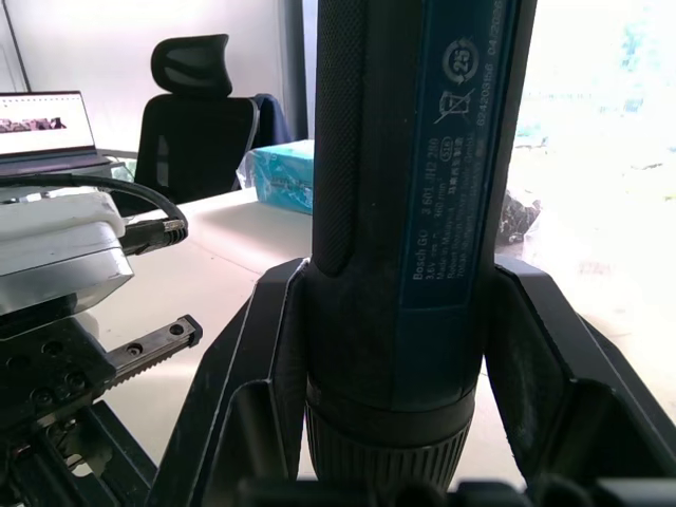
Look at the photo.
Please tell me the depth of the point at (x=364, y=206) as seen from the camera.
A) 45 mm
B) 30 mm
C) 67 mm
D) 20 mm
C
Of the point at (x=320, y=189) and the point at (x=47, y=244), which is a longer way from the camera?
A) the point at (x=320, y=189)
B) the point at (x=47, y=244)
B
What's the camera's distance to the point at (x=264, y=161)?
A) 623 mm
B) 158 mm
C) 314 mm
A
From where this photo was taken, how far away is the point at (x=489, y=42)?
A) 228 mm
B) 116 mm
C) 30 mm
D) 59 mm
D
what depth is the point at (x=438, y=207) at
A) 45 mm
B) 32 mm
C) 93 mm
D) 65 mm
D
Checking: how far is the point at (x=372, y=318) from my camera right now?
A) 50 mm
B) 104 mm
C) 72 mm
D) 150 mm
C
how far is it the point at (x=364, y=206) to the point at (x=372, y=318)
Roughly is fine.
20 mm.
